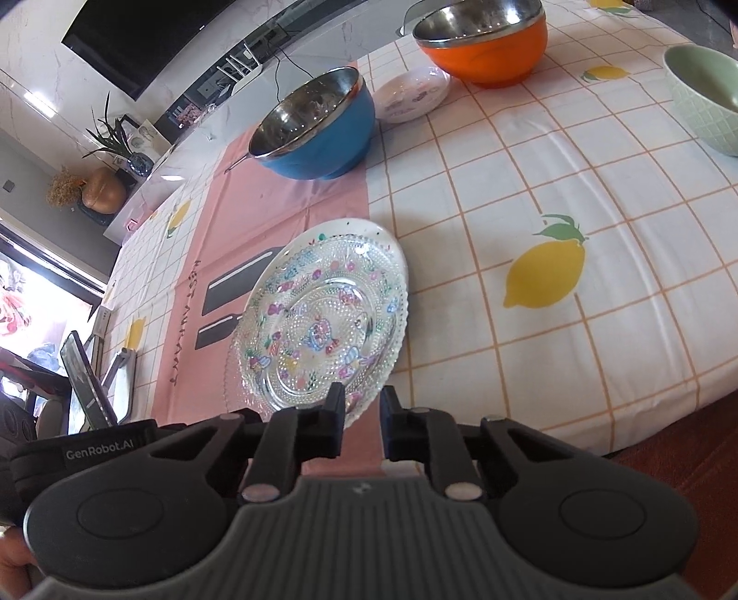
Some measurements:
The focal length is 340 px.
The spot at 199,112 is how far from the camera (millimeters)? Reply in plain English.
=> About 1577 mm from the camera.
In this photo, does the spot at 172,101 lie less than 600 mm from the point the shot was taken from? True or false?
=> false
depth of the spot at 453,31
Answer in millimeters. Reply in plain English.
=> The camera is 246 mm from the spot at 453,31.
